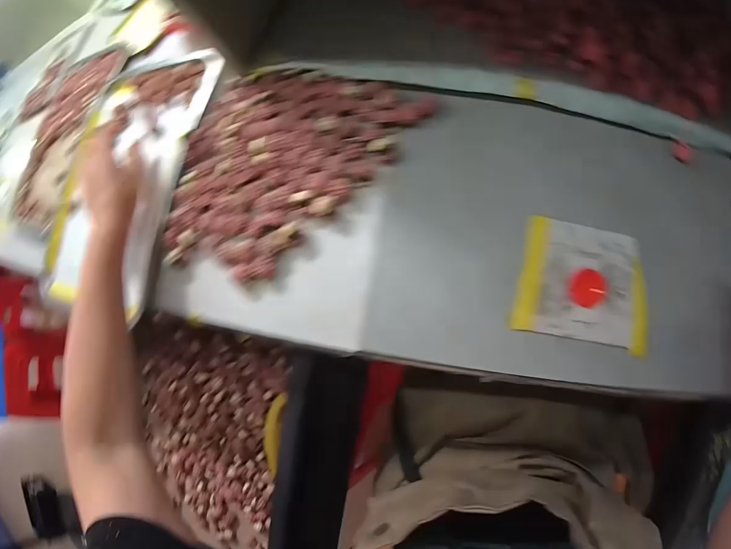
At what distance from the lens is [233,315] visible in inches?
12.90

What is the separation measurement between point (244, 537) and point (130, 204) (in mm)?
515

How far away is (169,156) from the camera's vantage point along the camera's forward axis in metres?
0.38

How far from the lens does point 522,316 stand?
0.868 feet

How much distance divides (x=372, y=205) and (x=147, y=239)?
0.789 feet

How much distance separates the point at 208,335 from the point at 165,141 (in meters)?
0.29

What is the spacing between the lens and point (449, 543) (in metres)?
0.20

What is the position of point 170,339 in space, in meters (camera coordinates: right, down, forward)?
(-0.322, 0.103, 0.553)

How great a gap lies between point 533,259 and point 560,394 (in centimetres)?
15.7

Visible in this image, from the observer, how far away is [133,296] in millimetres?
339

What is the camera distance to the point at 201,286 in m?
0.34

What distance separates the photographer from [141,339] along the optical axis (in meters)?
0.55

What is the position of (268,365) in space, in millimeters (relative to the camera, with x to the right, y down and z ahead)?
(-130, 120, 482)

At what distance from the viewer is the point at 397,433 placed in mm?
419

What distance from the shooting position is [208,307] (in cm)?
33.6

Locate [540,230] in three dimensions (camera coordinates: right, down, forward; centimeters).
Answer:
(13.5, -3.5, 26.9)

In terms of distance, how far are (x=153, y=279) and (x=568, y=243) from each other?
0.39 meters

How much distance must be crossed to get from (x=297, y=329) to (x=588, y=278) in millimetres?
240
